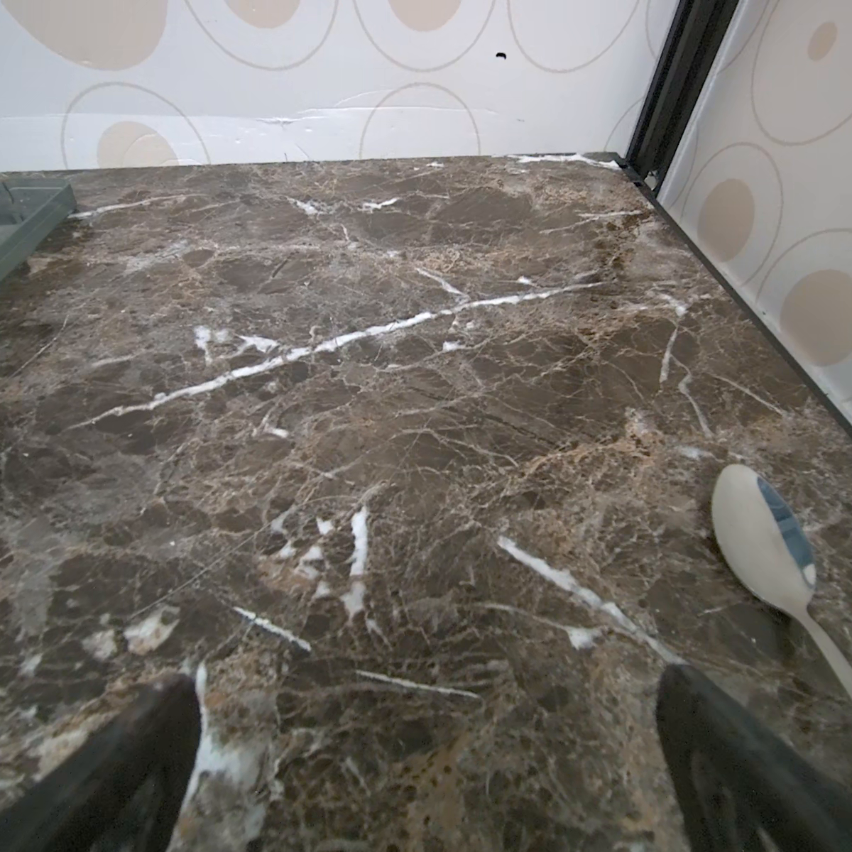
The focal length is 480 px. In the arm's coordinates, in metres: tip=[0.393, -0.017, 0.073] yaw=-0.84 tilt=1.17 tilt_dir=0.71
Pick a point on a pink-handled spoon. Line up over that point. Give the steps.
Pink-handled spoon: pixel (767, 538)
Spot straight below the gripper: (417, 751)
Offset right in the image ≈ 0.133 m
Offset up in the image ≈ 0.062 m
Image right, in the arm's axes = (cos(yaw), sin(yaw)) = (cos(-0.84), sin(-0.84)) = (0.667, -0.745)
Image up, in the arm's axes = (-sin(yaw), cos(yaw)) = (0.745, 0.667)
Move = offset right * image right + offset up * image up = 0.133 * (0.667, -0.745) + 0.062 * (0.745, 0.667) = (0.135, -0.058) m
Target = tip + move = (0.393, -0.017) + (0.135, -0.058) = (0.528, -0.075) m
Distance to move = sqrt(0.135^2 + (-0.058)^2) = 0.147 m
Lined up before the move (within 0.02 m)? 0.147 >= 0.02, so no
